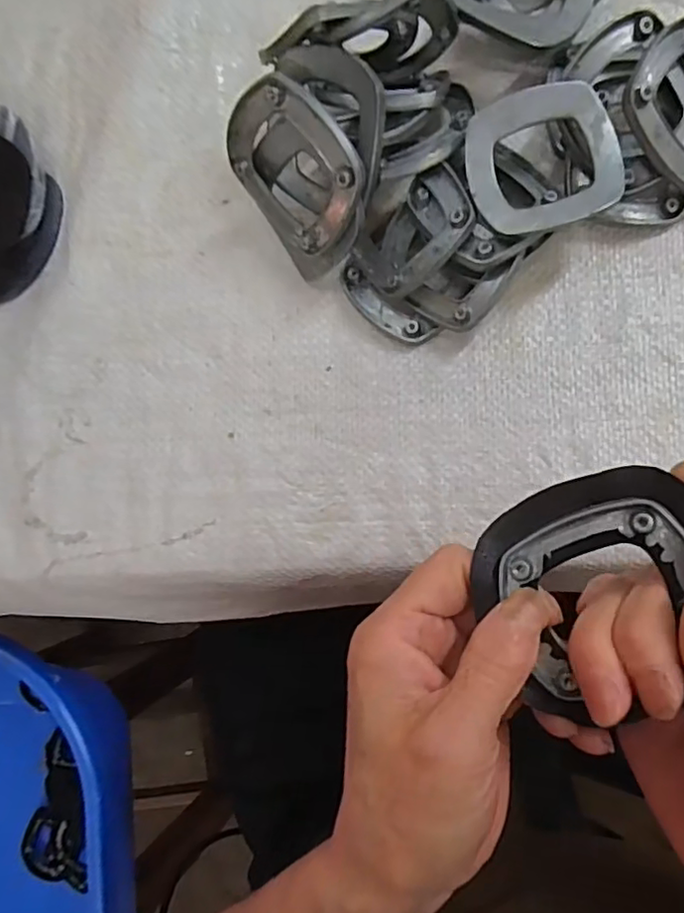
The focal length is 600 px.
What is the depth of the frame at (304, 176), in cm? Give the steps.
Edge pixels: (247, 90), (350, 248)
Actual span ≈ 8.1 cm
Span in pixels = √((350 − 247)² + (248 − 90)²) = 189 px
Depth = focal length × actual span / span in pixels = 600 × 8.1 / 189 = 25.7 cm
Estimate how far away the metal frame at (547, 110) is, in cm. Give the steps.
Edge pixels: (468, 184), (616, 135)
Actual span ≈ 6.4 cm
Span in pixels = √((616 − 468)² + (184 − 135)²) = 156 px
Depth = focal length × actual span / span in pixels = 600 × 6.4 / 156 = 24.6 cm
